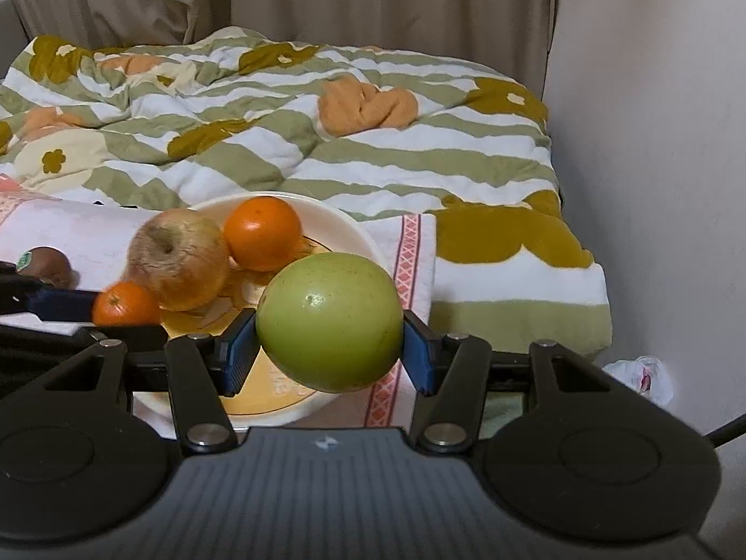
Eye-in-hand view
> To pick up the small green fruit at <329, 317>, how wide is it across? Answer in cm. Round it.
That'd be about 5 cm.
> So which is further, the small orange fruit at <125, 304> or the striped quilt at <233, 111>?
My answer is the striped quilt.
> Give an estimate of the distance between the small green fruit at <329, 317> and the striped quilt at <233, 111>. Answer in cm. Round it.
approx 84 cm
